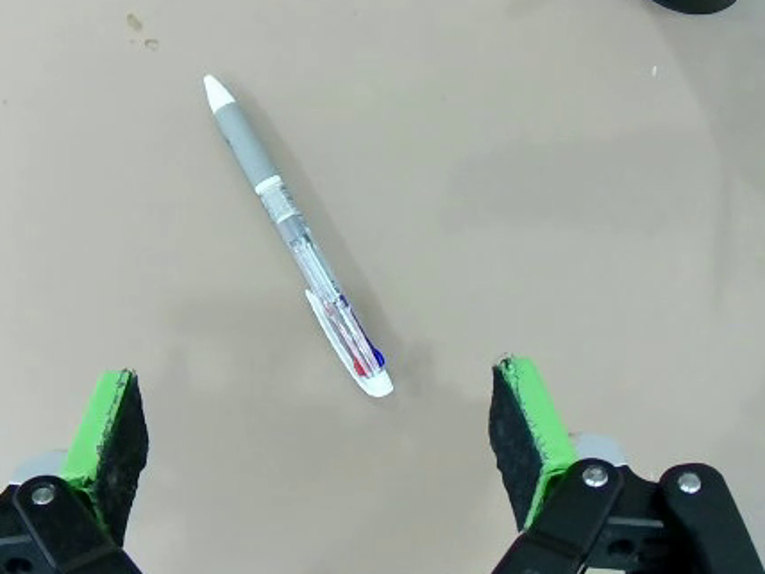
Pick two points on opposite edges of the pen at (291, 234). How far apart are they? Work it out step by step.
True size: about 14.1 cm
Opposite edges: (204, 79), (382, 395)
Apparent size = sqrt((382 - 204)^2 + (395 - 79)^2) = 363 px
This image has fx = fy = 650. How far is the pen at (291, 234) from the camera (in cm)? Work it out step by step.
Distance from the camera = focal length * true size / apparent size = 650 * 14.1 / 363 = 25.2 cm
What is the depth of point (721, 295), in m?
0.223
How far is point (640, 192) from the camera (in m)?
0.233
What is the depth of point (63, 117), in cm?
27.0
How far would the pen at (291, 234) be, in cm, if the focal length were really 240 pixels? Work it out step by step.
Distance from the camera = focal length * true size / apparent size = 240 * 14.1 / 363 = 9.3 cm
